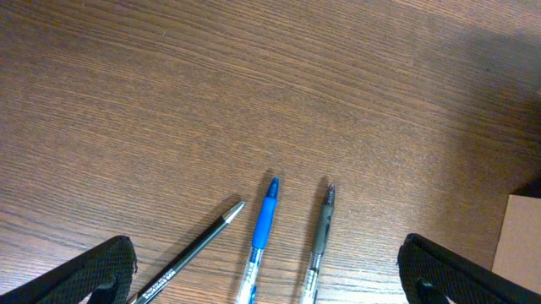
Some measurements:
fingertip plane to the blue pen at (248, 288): 7.7cm
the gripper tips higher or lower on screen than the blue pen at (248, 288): higher
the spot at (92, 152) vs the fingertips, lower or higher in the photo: higher
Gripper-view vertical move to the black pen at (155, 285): down
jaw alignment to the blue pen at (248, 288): left: 1.7cm, then down: 12.1cm
